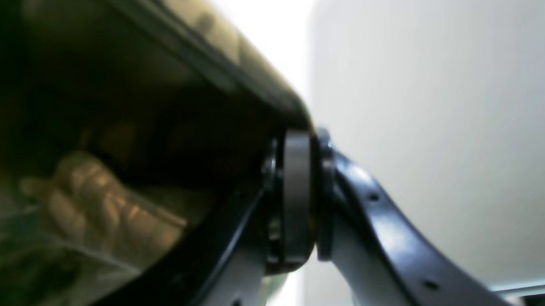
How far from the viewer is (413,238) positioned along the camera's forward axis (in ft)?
0.21

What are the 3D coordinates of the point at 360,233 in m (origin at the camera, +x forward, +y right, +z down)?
(0.070, 0.021, 0.019)

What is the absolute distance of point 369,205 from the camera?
0.07m

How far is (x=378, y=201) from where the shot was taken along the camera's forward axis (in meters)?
0.07

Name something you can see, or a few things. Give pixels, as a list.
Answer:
- t-shirt [85,206]

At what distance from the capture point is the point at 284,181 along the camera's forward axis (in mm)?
92

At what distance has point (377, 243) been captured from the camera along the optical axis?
62mm

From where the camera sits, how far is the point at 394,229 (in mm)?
66

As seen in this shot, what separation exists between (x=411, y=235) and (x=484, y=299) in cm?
1.8

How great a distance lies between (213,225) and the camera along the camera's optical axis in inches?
2.90

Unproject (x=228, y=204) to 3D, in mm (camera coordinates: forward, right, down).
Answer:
(81, -11, 14)

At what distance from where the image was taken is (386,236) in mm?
64
